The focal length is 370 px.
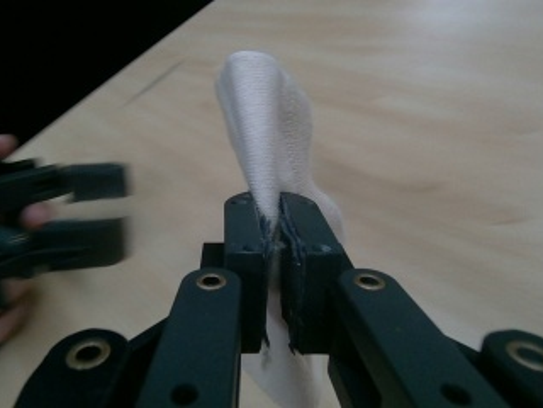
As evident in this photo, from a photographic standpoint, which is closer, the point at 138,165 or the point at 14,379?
the point at 14,379

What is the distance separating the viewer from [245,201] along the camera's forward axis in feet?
0.32

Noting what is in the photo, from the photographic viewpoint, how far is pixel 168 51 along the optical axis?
1.404 feet

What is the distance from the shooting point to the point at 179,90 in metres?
0.37

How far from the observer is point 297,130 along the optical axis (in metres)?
0.11

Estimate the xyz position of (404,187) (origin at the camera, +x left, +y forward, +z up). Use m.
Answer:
(-0.078, 0.227, 0.010)

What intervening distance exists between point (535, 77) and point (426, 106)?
0.07m

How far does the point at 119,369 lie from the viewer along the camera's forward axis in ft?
0.16

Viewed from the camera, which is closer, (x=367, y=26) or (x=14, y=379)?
(x=14, y=379)

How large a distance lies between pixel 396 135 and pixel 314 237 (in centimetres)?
19.7

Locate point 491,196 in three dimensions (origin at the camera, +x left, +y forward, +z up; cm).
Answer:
(-11.8, 20.9, 0.4)

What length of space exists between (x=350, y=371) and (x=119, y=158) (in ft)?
0.98

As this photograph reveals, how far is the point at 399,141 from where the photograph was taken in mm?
250

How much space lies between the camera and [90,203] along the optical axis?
0.949 feet

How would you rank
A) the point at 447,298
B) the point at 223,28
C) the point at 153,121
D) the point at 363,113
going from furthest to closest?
the point at 223,28, the point at 153,121, the point at 363,113, the point at 447,298

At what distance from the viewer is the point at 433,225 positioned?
0.21 meters

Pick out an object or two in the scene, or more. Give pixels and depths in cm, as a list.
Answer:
- pale sock (265, 119): 10.5 cm

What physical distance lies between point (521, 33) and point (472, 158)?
13.3 centimetres
